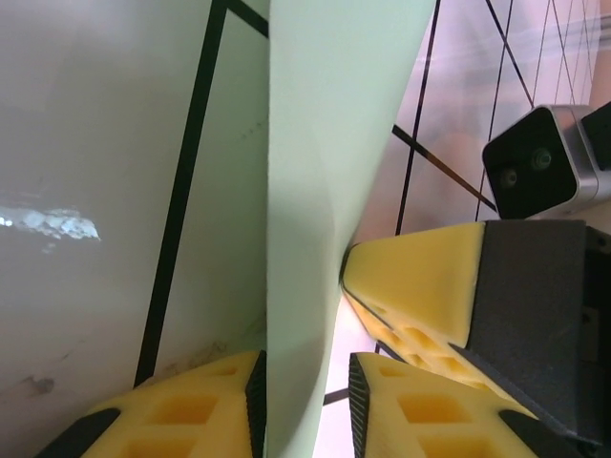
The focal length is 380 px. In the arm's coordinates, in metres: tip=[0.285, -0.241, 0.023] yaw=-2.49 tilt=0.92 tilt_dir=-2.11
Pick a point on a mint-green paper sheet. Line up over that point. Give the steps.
Mint-green paper sheet: at (345, 54)
Spot straight below the gripper: (287, 359)
Gap right in the image ≈ 0.027 m
Gap up in the image ≈ 0.082 m
Image right, in the arm's axes = (cos(yaw), sin(yaw)) = (cos(-2.49), sin(-2.49)) = (-0.795, -0.606)
Image up, in the arm's axes = (-sin(yaw), cos(yaw)) = (0.606, -0.795)
Move = gap right * image right + gap up * image up = 0.027 * (-0.795, -0.606) + 0.082 * (0.606, -0.795) = (0.028, -0.082) m
Target = tip + move = (0.285, -0.241) + (0.028, -0.082) = (0.313, -0.323) m
Distance to move = sqrt(0.028^2 + (-0.082)^2) = 0.087 m
Lined up before the move (within 0.02 m)? 0.087 >= 0.02, so no
